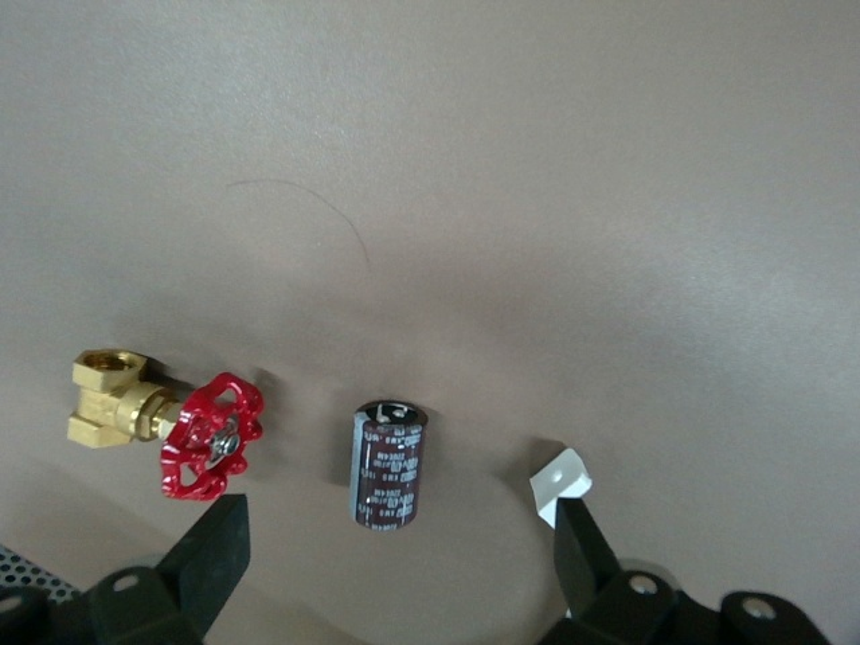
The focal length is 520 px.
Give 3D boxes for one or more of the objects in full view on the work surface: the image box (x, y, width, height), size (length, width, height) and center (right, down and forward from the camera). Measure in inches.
- brown cylindrical capacitor: [351, 400, 76, 131]; [1.9, 1.1, 1.1]; [-0.7, 2.3, 8.7] in

